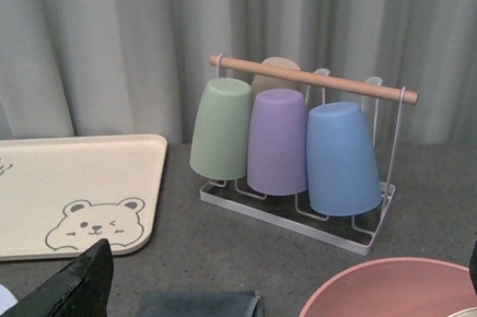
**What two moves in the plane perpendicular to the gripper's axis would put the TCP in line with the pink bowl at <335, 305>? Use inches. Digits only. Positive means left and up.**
[-2.4, -8.0]

